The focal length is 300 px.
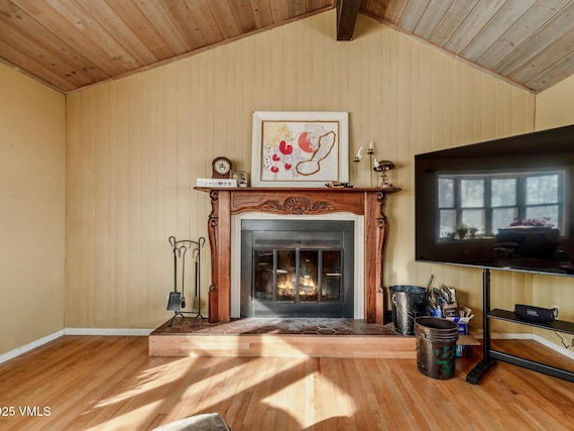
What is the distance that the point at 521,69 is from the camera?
2.68 meters

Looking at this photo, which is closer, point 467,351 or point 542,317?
point 542,317

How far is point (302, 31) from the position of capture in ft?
9.98

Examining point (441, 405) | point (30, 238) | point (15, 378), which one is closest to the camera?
point (441, 405)

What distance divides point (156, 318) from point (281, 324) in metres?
1.31

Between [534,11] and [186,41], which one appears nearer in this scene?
[534,11]

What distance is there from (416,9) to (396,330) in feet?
9.48

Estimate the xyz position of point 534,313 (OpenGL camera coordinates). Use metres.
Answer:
(1.76, -0.70, -2.03)

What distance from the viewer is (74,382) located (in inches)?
88.1

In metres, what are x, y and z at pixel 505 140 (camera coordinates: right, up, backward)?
(1.63, 0.56, -2.13)

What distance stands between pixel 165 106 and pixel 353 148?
6.46 ft

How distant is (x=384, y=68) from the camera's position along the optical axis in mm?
2990

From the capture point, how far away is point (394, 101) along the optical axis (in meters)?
2.98

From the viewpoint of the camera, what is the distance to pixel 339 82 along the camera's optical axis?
302 centimetres

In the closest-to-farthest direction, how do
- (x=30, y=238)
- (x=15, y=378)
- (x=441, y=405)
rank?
(x=441, y=405) → (x=15, y=378) → (x=30, y=238)

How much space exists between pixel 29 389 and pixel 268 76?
10.5 feet

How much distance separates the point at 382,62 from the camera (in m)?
2.99

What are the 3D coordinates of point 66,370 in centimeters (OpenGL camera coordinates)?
(-171, -121, -240)

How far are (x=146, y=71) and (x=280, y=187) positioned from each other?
6.05 ft

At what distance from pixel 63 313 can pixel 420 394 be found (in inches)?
133

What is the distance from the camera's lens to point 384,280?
2.98 metres

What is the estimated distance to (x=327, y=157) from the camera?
2978mm

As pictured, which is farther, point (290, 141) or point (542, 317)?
point (290, 141)
